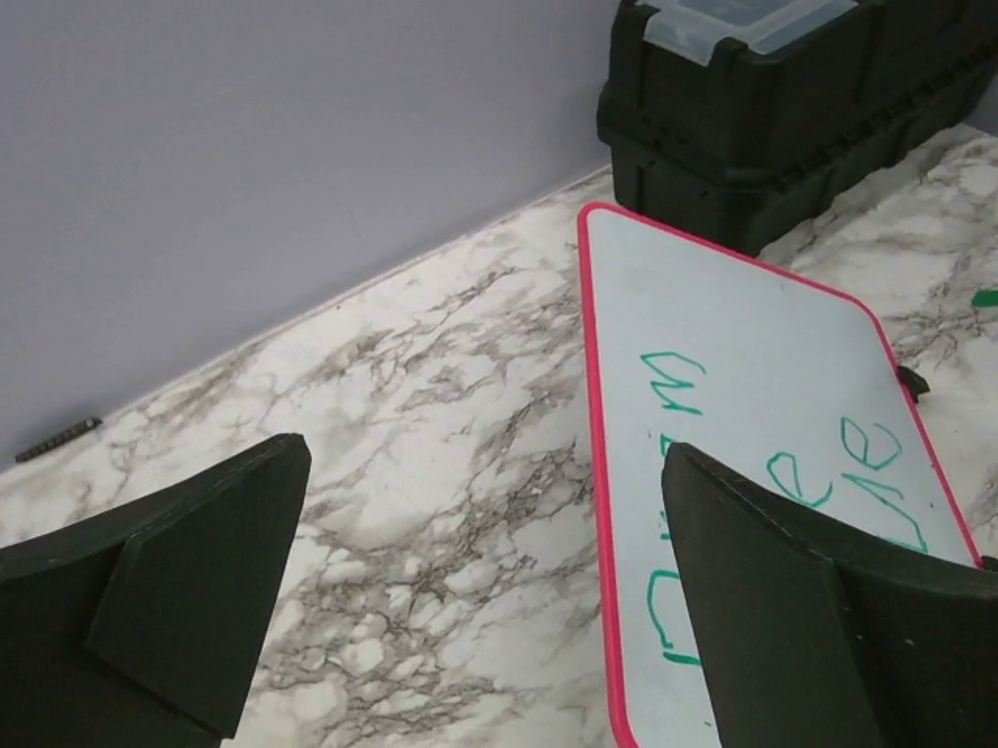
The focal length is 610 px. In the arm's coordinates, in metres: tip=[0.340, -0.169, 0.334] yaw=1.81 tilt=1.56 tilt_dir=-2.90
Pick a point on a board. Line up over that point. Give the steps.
Board: at (719, 351)
Spot straight below the gripper: (556, 716)
Error right in the image ≈ 0.125 m
Error up in the image ≈ 0.186 m
Image right, in the arm's axes = (cos(yaw), sin(yaw)) = (cos(1.81), sin(1.81)) = (-0.237, 0.972)
Image up, in the arm's axes = (-sin(yaw), cos(yaw)) = (-0.972, -0.237)
Move = error right × image right + error up × image up = 0.125 × (-0.237, 0.972) + 0.186 × (-0.972, -0.237) = (-0.210, 0.077) m
New position = tip + move = (0.340, -0.169) + (-0.210, 0.077) = (0.130, -0.092) m
Distance to move = √((-0.210)² + 0.077²) = 0.224 m
Lined up already (within 0.02 m)? 0.224 ≥ 0.02, so no
